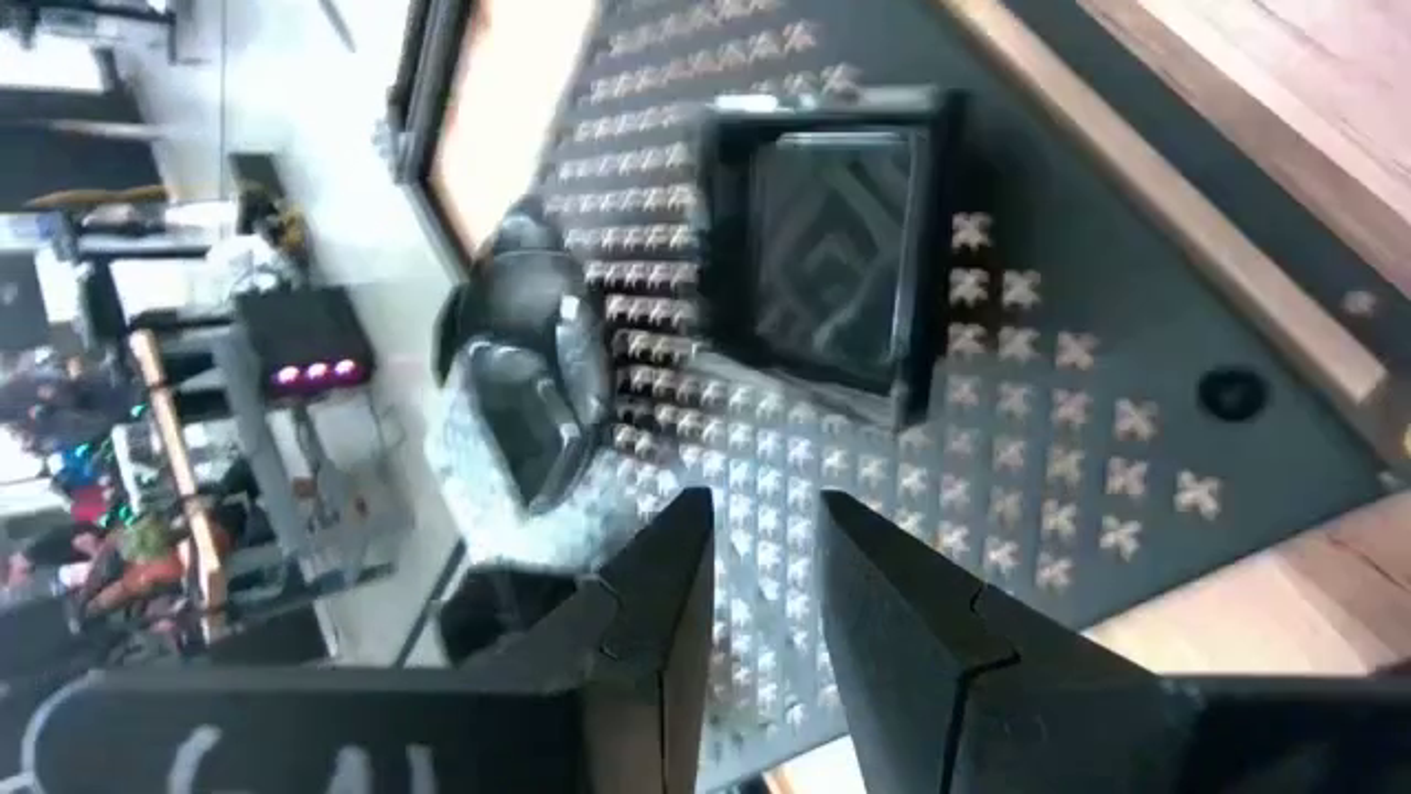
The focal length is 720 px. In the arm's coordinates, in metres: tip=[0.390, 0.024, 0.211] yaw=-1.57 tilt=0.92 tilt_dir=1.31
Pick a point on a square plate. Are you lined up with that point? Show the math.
Square plate: pixel (834, 250)
Spot straight below the gripper: (1006, 465)
Gap right in the picture ≈ -0.031 m
Gap up in the picture ≈ 0.045 m
Picture right, in the arm's axes = (cos(yaw), sin(yaw)) = (cos(-1.57), sin(-1.57)) = (0.001, -1.000)
Picture up, in the arm's axes = (-sin(yaw), cos(yaw)) = (1.000, 0.001)
Move = gap right × picture right + gap up × picture up = -0.031 × (0.001, -1.000) + 0.045 × (1.000, 0.001) = (0.045, 0.031) m
Goal = tip + move = (0.390, 0.024) + (0.045, 0.031) = (0.435, 0.055) m
Length of the move = √(0.045² + 0.031²) = 0.055 m
Lined up (within 0.02 m)? 0.055 ≥ 0.02, so no
